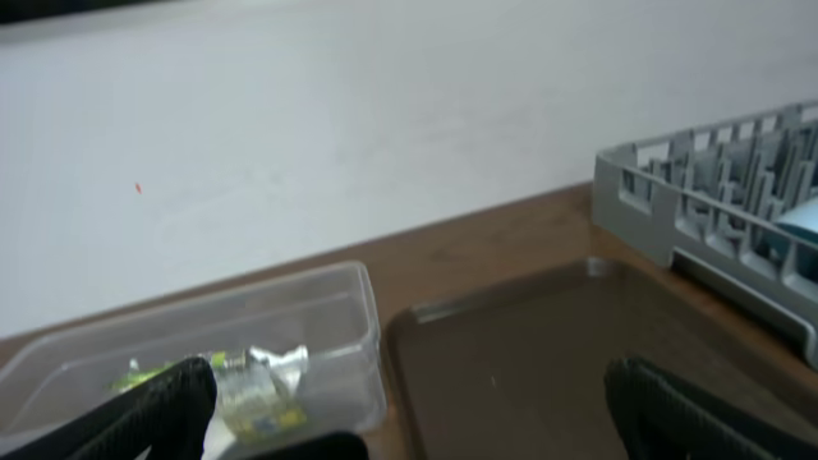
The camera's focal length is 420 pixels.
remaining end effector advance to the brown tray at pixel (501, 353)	241 millimeters
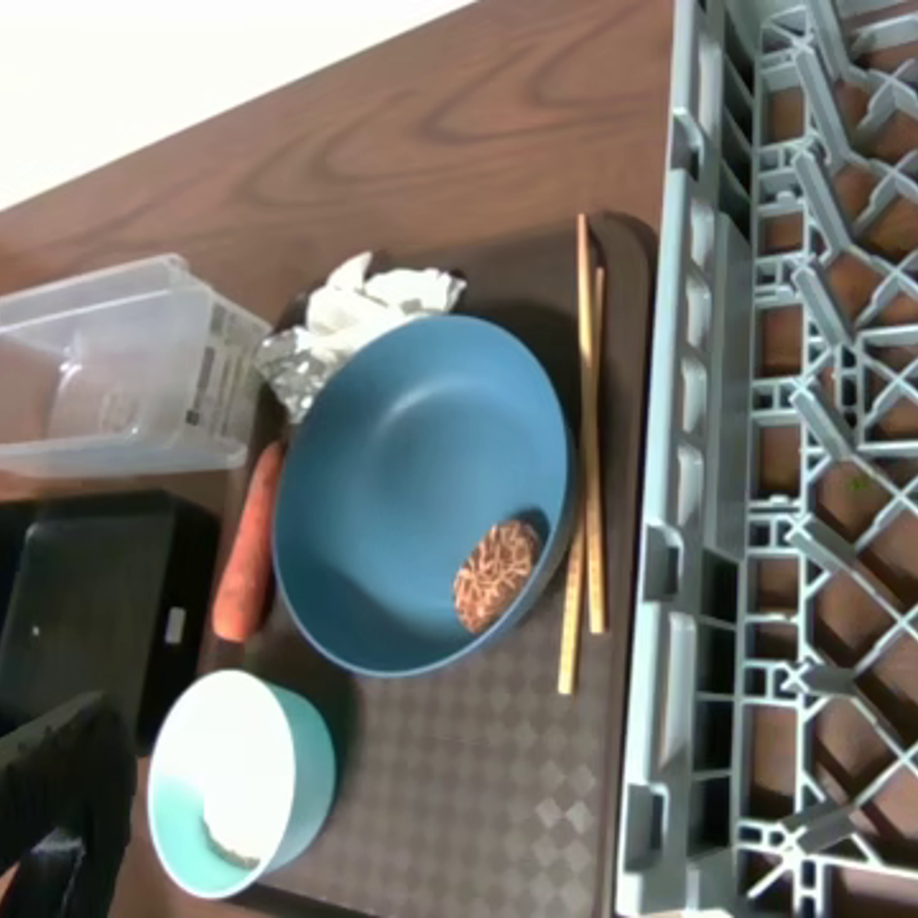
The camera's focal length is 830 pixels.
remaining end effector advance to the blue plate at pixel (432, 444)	395 millimeters
